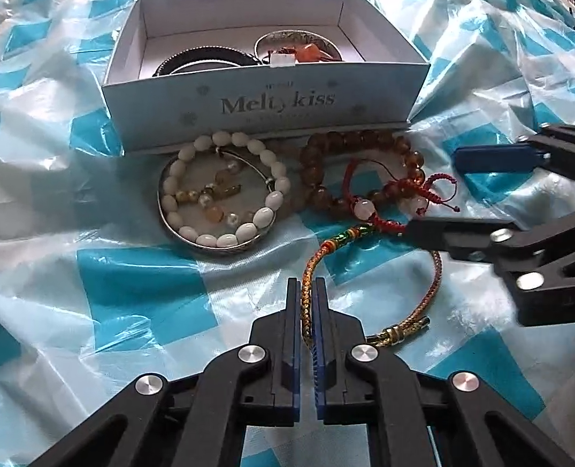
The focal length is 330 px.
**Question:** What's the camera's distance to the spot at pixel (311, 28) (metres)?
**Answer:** 0.247 m

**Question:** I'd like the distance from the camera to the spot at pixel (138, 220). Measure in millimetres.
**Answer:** 150 mm

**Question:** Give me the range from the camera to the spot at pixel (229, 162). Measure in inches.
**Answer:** 6.8 in

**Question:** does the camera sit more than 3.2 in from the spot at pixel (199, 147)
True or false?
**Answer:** true

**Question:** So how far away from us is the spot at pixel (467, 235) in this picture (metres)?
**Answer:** 0.122 m

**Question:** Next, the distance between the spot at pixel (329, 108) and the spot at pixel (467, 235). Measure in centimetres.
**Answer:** 10.1 cm

